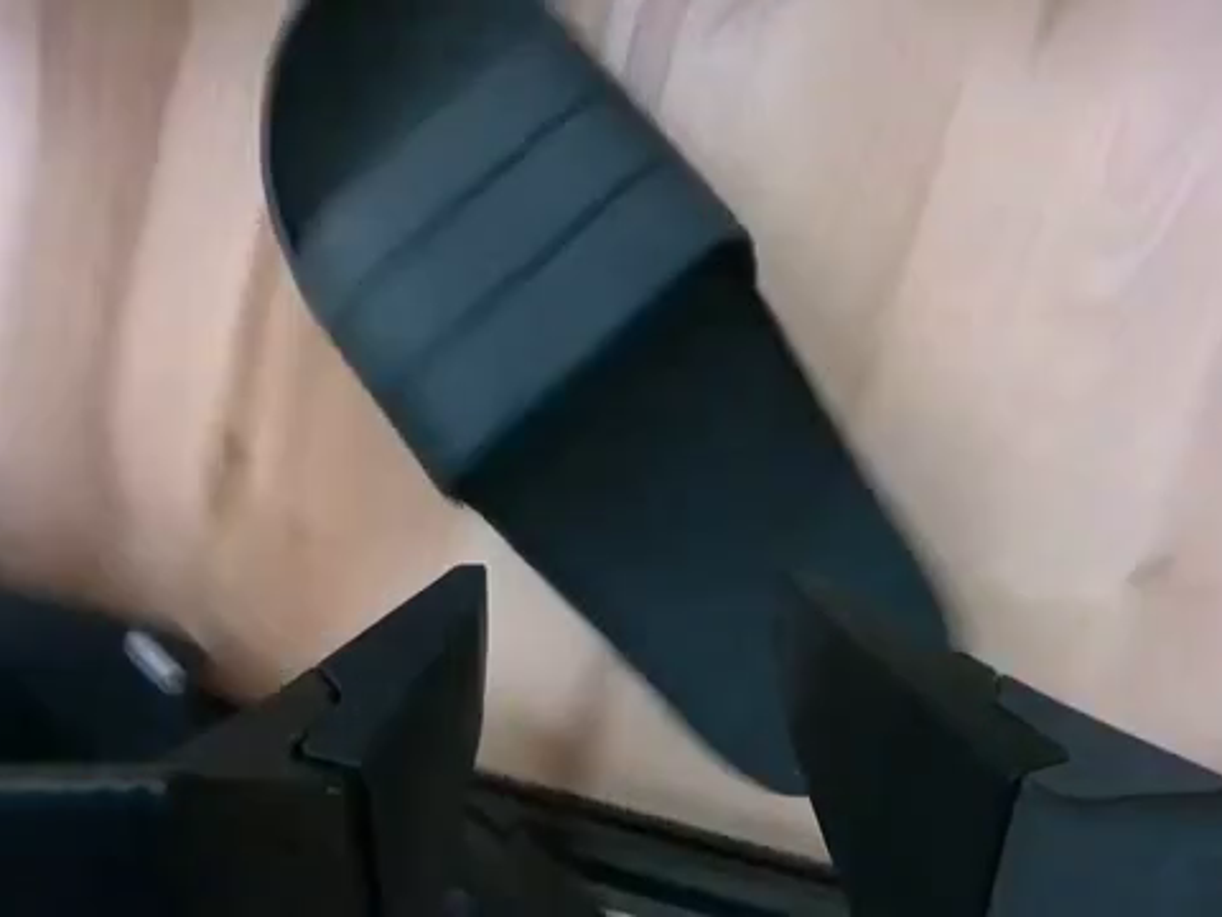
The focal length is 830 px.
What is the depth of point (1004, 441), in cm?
24.2
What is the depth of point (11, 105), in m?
0.239
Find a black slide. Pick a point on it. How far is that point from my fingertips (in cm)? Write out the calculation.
Where the fingertips would meet: at (647, 609), depth ≈ 11.0 cm
Black slide: at (518, 250), depth ≈ 19.1 cm
Forward = object depth − fingertip depth = 19.1 − 11.0 = 8.1 cm
Right of the fingertips ≈ -2.2 cm
Down from the fingertips ≈ -6.9 cm
Distance = √(forward² + right² + down²) = √(8.1² + (-2.2)² + (-6.9)²) = 10.9 cm
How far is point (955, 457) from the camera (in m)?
0.243
